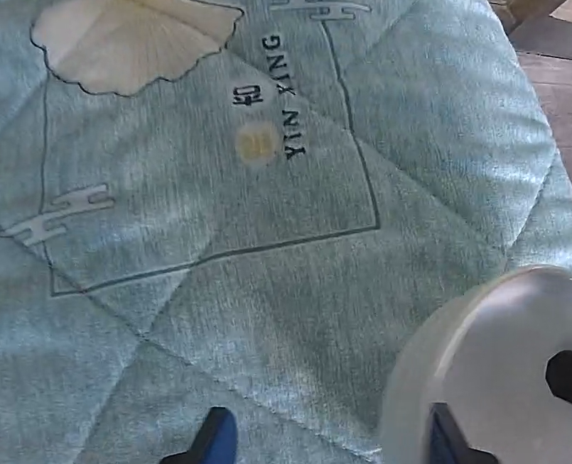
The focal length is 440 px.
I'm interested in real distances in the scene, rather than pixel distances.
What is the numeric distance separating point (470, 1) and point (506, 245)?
125mm

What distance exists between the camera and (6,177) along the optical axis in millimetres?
121

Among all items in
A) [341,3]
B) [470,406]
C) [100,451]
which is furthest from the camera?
[341,3]

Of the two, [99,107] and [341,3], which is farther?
[341,3]

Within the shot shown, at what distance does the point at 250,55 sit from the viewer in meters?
0.15

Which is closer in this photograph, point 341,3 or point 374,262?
point 374,262

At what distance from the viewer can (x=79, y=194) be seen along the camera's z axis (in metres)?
0.12

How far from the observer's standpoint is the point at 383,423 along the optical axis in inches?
4.67

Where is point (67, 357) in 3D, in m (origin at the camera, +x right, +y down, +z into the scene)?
(-0.065, 0.034, 0.112)

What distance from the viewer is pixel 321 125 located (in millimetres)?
145

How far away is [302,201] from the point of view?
0.449ft

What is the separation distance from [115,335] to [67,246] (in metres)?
0.03

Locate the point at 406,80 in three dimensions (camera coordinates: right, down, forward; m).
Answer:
(0.045, -0.060, 0.158)

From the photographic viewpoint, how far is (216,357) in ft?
0.40

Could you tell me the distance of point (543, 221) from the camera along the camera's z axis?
0.512 ft

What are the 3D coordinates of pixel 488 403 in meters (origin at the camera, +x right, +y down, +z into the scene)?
(0.071, 0.059, 0.134)

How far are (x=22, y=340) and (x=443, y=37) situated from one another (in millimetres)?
195

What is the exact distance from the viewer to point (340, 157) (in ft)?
0.47

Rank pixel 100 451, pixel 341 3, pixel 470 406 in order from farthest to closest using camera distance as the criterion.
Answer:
pixel 341 3
pixel 470 406
pixel 100 451

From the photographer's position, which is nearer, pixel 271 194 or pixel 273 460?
pixel 273 460

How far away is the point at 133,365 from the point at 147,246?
0.114 feet

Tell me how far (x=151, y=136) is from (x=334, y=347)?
87 millimetres

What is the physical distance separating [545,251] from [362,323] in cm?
8.6
